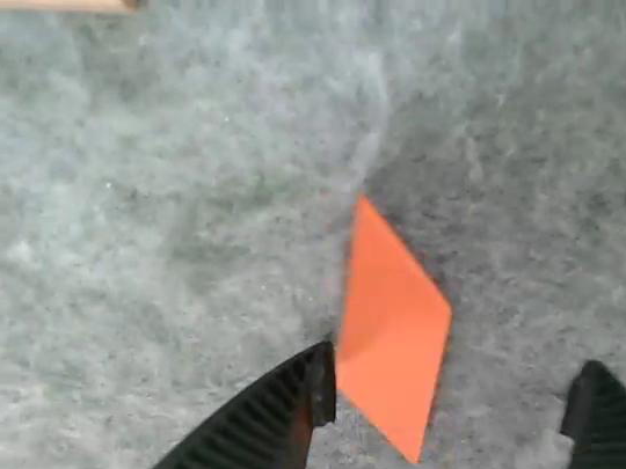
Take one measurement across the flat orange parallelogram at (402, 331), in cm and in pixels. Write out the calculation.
True span ≈ 2.7 cm
Endpoints: (343, 323), (446, 337)
Apparent span = √((446 − 343)² + (337 − 323)²) = 104 px
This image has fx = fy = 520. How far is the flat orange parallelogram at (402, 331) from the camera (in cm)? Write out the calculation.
Depth = focal length × true span ÷ apparent span = 520 × 2.7 ÷ 104 = 13.5 cm
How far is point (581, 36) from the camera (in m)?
0.112
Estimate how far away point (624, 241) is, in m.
0.130
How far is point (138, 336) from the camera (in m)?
0.140
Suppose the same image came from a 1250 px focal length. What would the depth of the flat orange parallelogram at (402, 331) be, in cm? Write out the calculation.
Depth = focal length × true span ÷ apparent span = 1250 × 2.7 ÷ 104 = 32.5 cm
